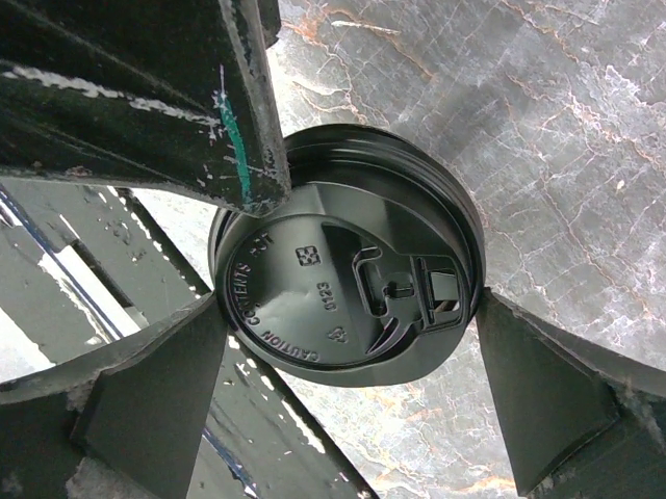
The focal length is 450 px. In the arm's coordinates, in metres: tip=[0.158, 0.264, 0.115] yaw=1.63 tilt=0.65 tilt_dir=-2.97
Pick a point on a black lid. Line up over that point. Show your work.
Black lid: at (350, 272)
Where the gripper would land: (351, 301)
Offset right in the picture ≈ 0.001 m
Offset up in the picture ≈ 0.014 m
Picture right, in the arm's axes = (cos(yaw), sin(yaw)) = (cos(1.63), sin(1.63)) = (-0.059, 0.998)
Picture up, in the arm's axes = (-sin(yaw), cos(yaw)) = (-0.998, -0.059)
Move = offset right × picture right + offset up × picture up = 0.001 × (-0.059, 0.998) + 0.014 × (-0.998, -0.059) = (-0.014, 0.000) m
New position = tip + move = (0.158, 0.264) + (-0.014, 0.000) = (0.144, 0.264) m
Length of the move = √((-0.014)² + 0.000²) = 0.014 m
Already lined up (within 0.02 m)? 0.014 < 0.02, so yes
